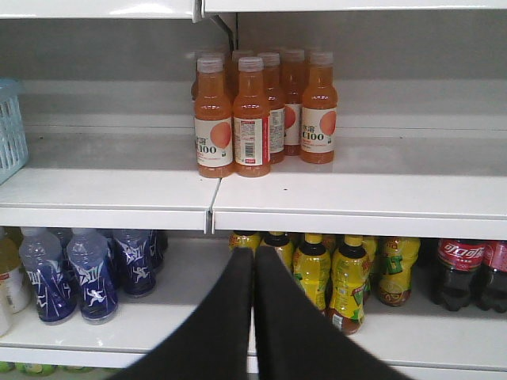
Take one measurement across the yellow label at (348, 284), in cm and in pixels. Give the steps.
Physical size ≈ 5.3 cm
Opposite edges: (333, 283), (364, 287)
Apparent size = √((364 − 333)² + (287 − 283)²) = 31 px
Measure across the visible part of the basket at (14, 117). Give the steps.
Physical size ≈ 16.0 cm
Opposite edges: (14, 80), (14, 173)
Apparent size = 173 − 80 = 93 px
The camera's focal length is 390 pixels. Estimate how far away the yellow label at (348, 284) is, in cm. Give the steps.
Distance = focal length × physical size / apparent size = 390 × 5.3 / 31 = 66.7 cm
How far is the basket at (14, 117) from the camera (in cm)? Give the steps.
Distance = focal length × physical size / apparent size = 390 × 16.0 / 93 = 67.1 cm
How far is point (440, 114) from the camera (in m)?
0.830
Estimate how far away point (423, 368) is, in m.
0.670
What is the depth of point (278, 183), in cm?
65.6
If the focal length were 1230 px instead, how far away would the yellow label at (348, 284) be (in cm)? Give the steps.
Distance = focal length × physical size / apparent size = 1230 × 5.3 / 31 = 210.3 cm
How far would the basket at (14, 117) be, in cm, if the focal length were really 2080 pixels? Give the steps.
Distance = focal length × physical size / apparent size = 2080 × 16.0 / 93 = 357.8 cm
